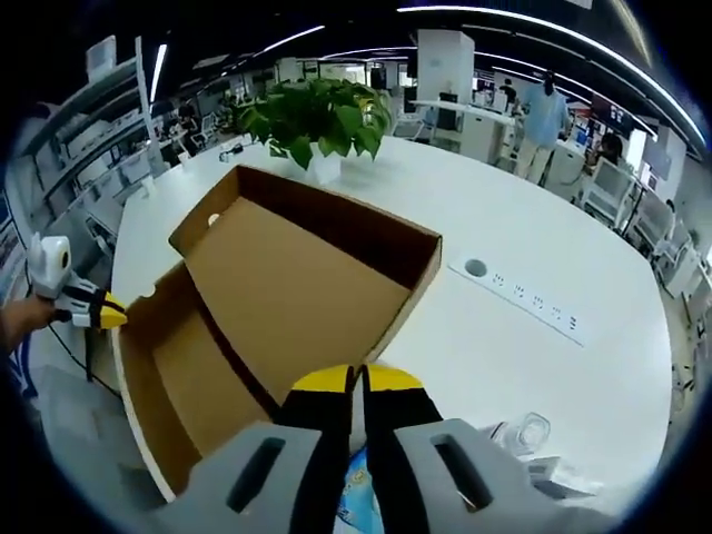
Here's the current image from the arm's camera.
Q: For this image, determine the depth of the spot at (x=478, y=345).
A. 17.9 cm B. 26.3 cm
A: B.
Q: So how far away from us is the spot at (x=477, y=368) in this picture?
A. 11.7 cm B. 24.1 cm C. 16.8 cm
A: B.
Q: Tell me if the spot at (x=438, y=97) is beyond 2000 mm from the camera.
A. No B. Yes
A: B.
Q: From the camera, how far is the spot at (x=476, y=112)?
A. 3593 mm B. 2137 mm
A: B.
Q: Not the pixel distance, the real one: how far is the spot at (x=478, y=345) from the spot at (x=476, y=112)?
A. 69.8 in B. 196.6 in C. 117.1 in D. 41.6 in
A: C.
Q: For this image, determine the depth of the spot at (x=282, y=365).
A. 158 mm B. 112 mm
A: A.
